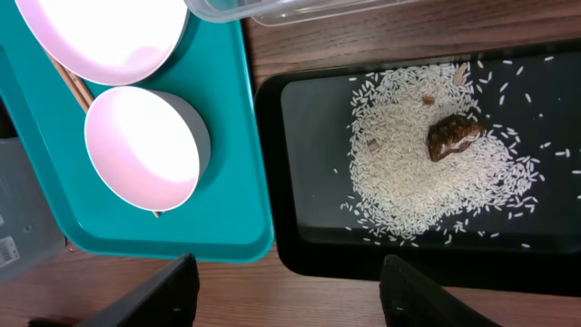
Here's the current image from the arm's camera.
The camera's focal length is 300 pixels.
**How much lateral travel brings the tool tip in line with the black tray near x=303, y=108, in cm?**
1.3 centimetres right

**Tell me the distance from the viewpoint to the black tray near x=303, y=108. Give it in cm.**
26.3 centimetres

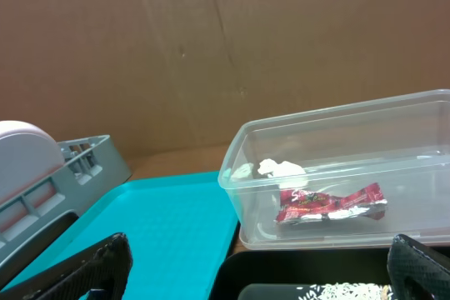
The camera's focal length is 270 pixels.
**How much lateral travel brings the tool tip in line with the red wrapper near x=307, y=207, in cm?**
5.7 centimetres right

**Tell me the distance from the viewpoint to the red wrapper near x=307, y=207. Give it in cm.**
31.9 centimetres

